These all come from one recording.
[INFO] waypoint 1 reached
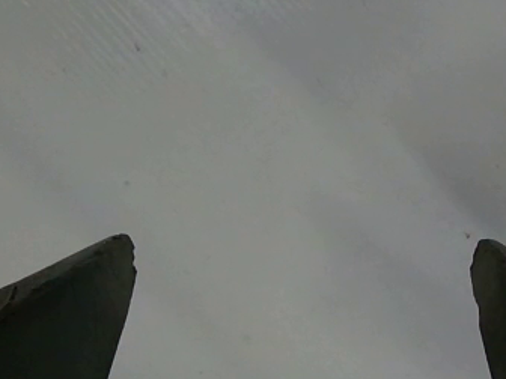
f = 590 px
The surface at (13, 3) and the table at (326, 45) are 0.147 m apart.
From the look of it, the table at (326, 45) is 0.231 m from the camera.
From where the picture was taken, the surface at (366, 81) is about 0.231 m away.
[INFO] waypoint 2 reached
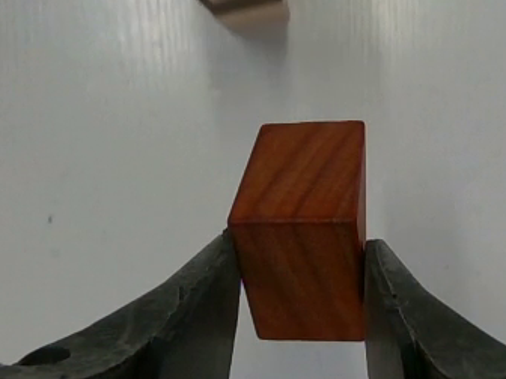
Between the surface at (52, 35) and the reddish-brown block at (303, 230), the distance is 0.196 m.
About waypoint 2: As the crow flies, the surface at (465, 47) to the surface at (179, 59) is 0.128 m.
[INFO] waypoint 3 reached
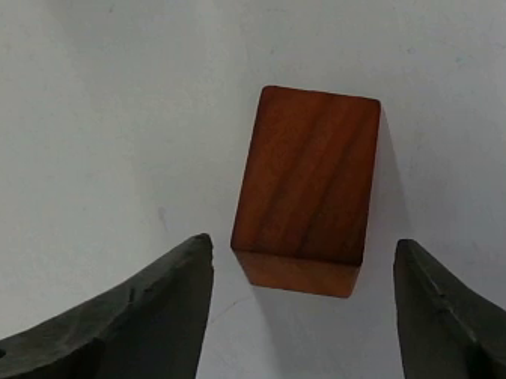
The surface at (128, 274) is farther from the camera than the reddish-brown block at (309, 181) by 0.040 m.
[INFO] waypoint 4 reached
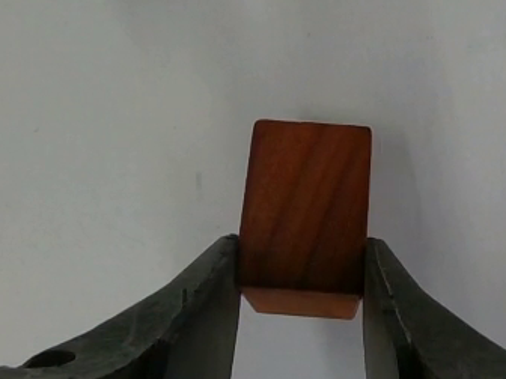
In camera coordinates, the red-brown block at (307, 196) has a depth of 0.139 m.
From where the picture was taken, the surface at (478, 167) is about 0.171 m away.
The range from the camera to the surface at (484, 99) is 0.162 m.
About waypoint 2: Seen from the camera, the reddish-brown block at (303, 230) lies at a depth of 0.136 m.
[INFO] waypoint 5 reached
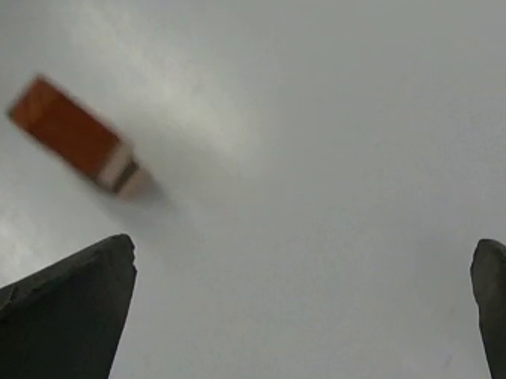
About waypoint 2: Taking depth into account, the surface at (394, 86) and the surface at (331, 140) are 0.123 m apart.
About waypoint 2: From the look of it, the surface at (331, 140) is 0.147 m from the camera.
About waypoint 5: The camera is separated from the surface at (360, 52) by 0.444 m.
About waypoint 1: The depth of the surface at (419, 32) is 0.215 m.
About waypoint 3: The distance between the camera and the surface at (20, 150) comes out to 0.167 m.
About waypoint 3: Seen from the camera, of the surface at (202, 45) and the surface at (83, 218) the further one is the surface at (83, 218).
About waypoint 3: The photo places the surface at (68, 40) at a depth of 0.150 m.
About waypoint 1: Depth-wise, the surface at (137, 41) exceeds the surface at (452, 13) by 0.054 m.
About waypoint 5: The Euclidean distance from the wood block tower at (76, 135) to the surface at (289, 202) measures 0.161 m.
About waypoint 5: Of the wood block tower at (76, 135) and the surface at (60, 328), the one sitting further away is the wood block tower at (76, 135).
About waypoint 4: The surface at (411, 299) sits 0.099 m from the camera.
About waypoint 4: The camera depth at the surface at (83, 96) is 0.179 m.
